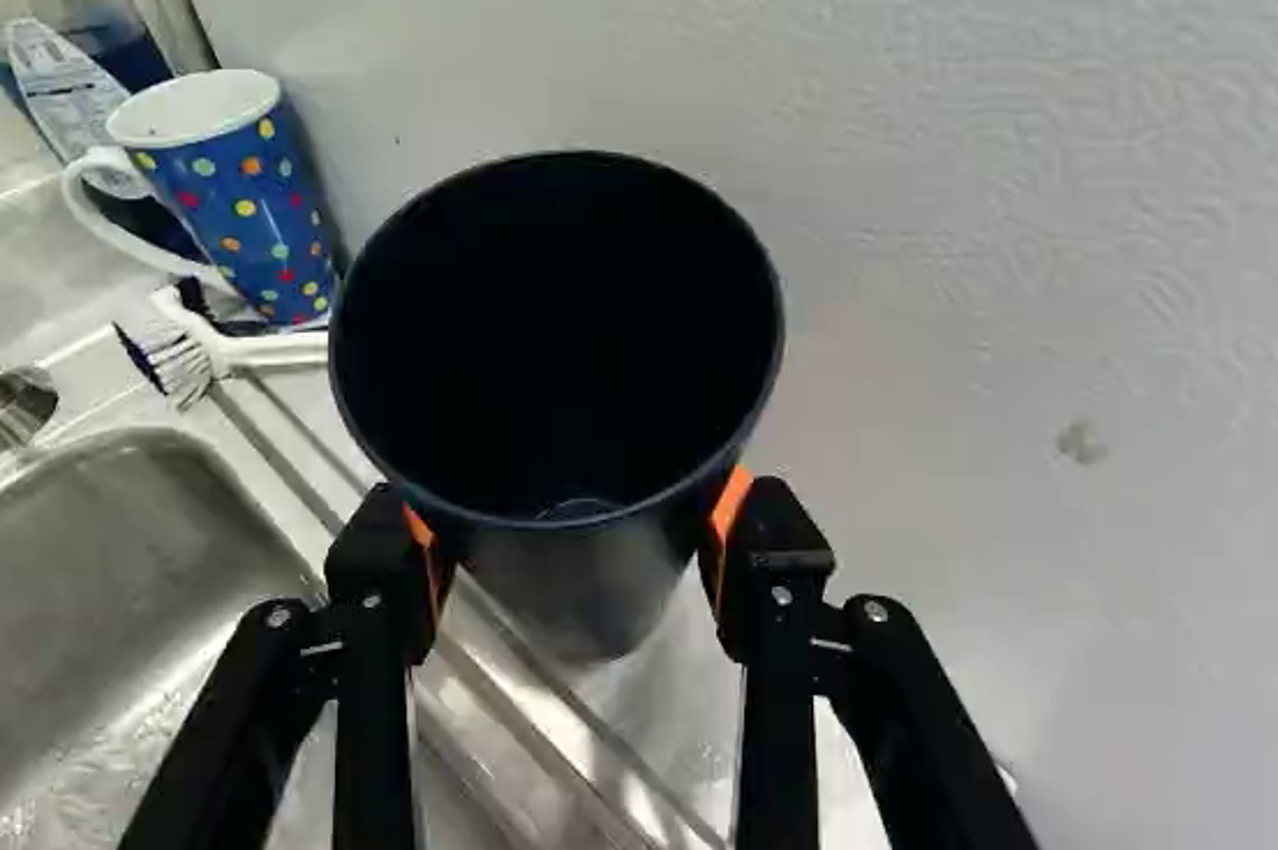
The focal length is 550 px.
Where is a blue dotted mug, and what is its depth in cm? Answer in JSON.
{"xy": [209, 139], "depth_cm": 27.7}
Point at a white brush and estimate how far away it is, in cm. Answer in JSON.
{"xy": [172, 345], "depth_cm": 31.5}
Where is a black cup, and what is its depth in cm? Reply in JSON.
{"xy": [558, 324], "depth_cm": 15.4}
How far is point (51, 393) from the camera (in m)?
0.344
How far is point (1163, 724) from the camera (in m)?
0.153
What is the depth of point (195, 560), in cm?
39.6
